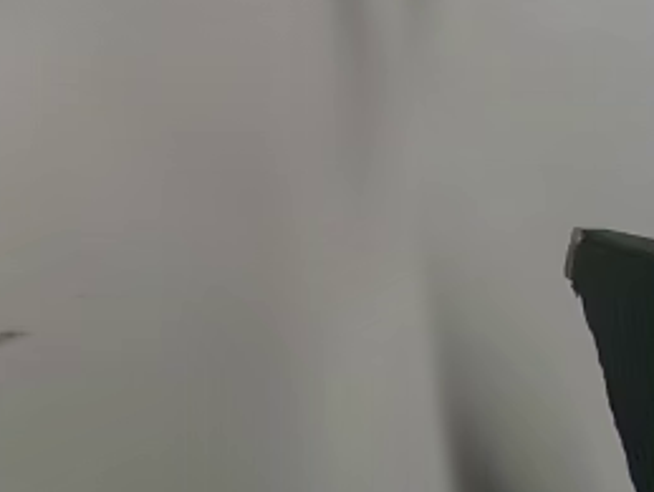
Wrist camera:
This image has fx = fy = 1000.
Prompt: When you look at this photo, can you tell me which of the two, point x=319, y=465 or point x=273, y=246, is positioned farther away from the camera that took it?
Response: Point x=273, y=246.

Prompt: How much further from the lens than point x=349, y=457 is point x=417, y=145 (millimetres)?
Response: 40 millimeters.

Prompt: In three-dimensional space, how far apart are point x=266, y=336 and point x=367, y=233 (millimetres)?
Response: 26 millimeters.

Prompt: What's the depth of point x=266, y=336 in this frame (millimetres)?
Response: 148 millimeters.

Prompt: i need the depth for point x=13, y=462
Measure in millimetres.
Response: 132 millimeters.

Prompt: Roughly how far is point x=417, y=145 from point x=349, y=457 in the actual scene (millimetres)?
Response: 63 millimeters.

